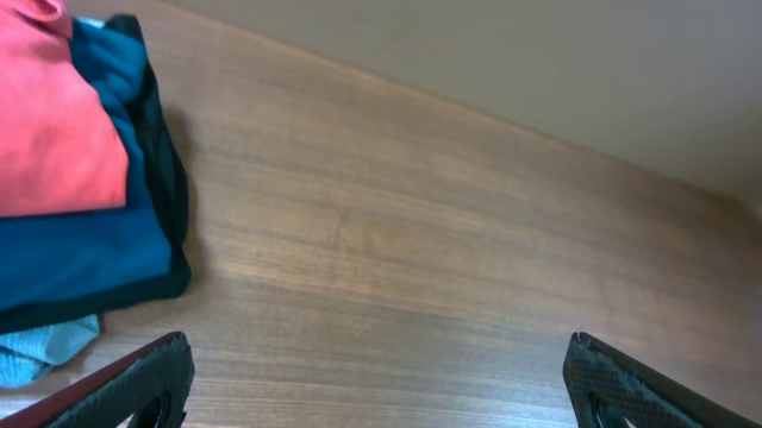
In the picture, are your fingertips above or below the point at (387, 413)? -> above
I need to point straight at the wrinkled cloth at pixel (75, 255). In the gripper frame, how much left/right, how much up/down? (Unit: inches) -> left: 7.1in, down: 1.9in
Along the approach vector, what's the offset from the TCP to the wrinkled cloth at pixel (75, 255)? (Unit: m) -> 0.122m
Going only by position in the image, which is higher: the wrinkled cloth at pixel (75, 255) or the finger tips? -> the wrinkled cloth at pixel (75, 255)
